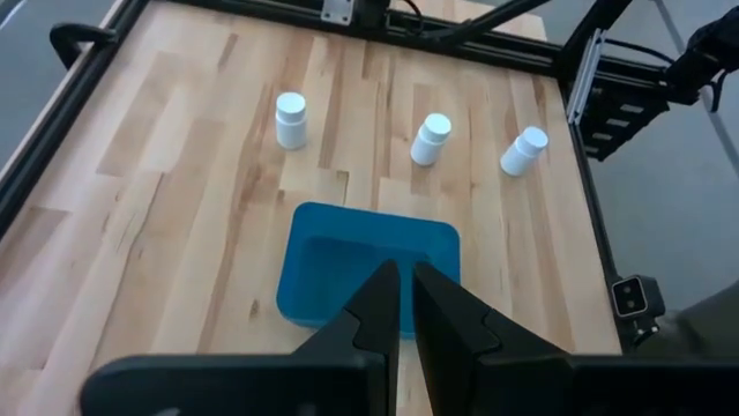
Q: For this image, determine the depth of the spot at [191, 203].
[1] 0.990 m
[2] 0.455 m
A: [2] 0.455 m
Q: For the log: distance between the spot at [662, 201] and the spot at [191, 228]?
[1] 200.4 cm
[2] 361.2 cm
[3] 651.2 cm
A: [1] 200.4 cm
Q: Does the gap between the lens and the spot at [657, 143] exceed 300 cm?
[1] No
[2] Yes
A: [1] No
